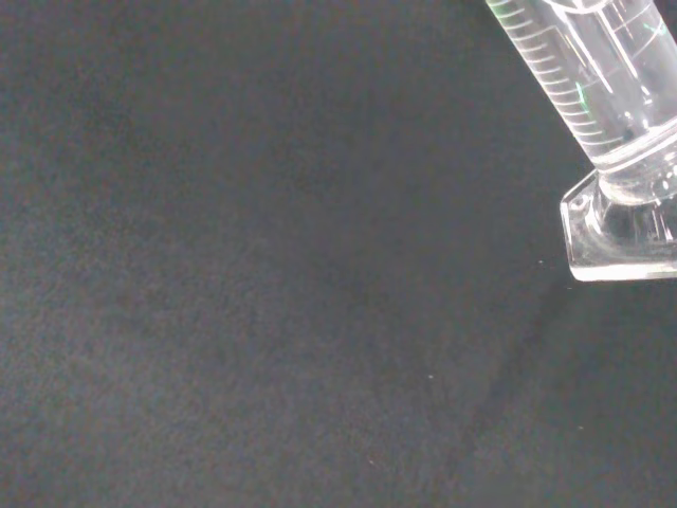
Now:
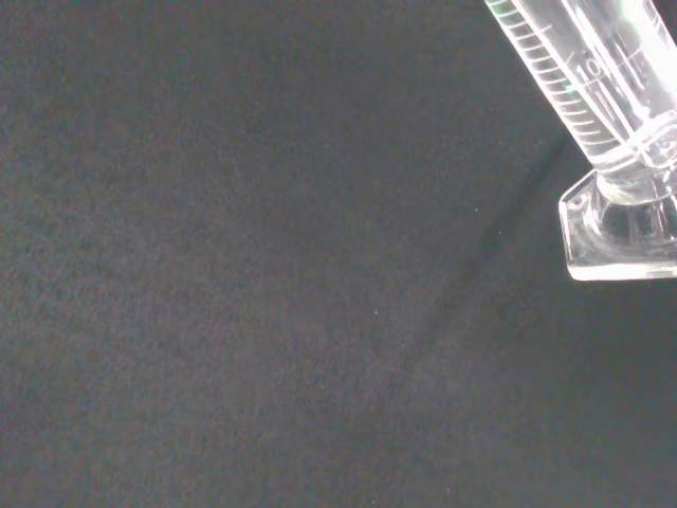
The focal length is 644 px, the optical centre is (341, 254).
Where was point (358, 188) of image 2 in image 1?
[407, 239]
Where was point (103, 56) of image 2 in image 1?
[144, 105]
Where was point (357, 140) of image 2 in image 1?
[405, 187]
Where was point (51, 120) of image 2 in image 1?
[90, 169]
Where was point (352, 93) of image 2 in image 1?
[400, 138]
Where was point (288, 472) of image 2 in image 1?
out of view
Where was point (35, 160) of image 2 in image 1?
[73, 210]
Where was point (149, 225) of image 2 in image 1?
[186, 278]
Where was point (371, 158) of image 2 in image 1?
[422, 206]
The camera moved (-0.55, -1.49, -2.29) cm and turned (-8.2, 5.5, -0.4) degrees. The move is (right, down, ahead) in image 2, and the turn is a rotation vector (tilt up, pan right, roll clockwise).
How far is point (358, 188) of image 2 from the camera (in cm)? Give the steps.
In image 1: (407, 239)
Lens distortion: small
With the camera's turn undone = (407, 239) rotated by (8.2, -5.5, 0.4) degrees = (346, 146)
Parallax in y = 146 - 188 = -42 px
Pixels from centre = 146 - 254 = -108 px
Depth = (focal length * move down - pixels from centre * move ahead) / parallax = (644 * (-1.49) - (-108) * (-2.29)) / (-42) = (-959.56 - 247.32) / (-42) = -1206.88 / (-42) = 28.7 cm
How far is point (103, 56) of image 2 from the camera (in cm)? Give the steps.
In image 1: (144, 105)
Lens distortion: small
With the camera's turn undone = (144, 105) rotated by (8.2, -5.5, 0.4) degrees = (64, -5)
Parallax in y = -5 - 56 = -61 px
Pixels from centre = -5 - 254 = -259 px
Depth = (focal length * move down - pixels from centre * move ahead) / parallax = (644 * (-1.49) - (-259) * (-2.29)) / (-61) = (-959.56 - 593.11) / (-61) = -1552.67 / (-61) = 25.5 cm
